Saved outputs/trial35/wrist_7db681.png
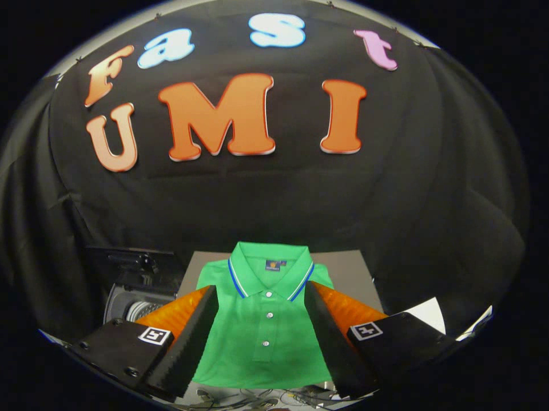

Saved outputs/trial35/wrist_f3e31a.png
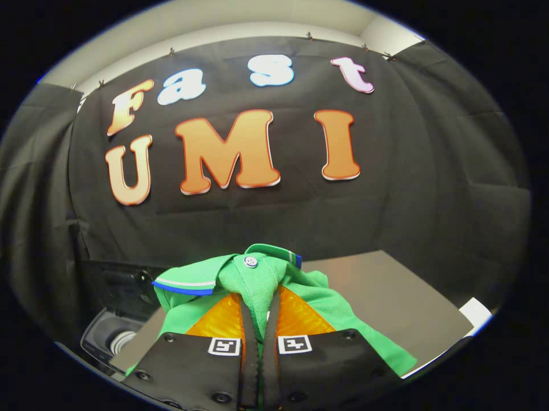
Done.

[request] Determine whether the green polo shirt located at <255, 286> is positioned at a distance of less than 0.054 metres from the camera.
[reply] no
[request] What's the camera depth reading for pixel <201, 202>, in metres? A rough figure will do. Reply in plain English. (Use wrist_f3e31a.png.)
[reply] It's roughly 0.63 metres from the lens.
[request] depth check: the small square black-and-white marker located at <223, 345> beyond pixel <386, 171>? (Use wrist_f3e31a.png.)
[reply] no
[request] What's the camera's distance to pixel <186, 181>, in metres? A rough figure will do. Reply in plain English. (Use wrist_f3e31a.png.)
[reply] Maybe 0.61 metres.
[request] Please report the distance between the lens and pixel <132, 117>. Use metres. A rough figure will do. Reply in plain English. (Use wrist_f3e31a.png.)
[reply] The camera is 0.58 metres from pixel <132, 117>.
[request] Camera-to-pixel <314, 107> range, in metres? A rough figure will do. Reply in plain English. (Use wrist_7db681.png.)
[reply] 0.50 metres from the camera.
